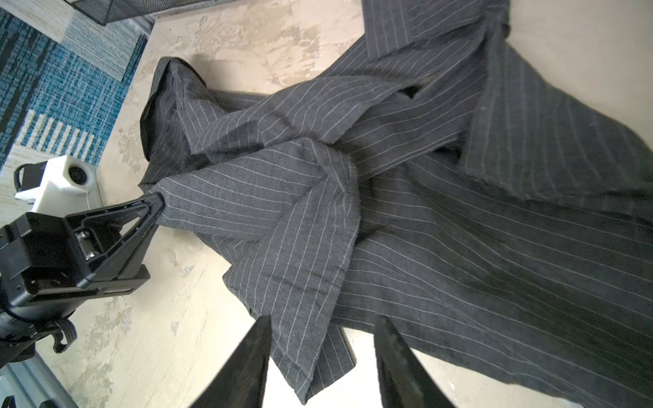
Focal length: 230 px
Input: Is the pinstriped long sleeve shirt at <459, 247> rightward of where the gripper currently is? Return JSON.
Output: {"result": true}
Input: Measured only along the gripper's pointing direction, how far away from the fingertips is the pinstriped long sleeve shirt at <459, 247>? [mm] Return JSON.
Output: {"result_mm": 92}
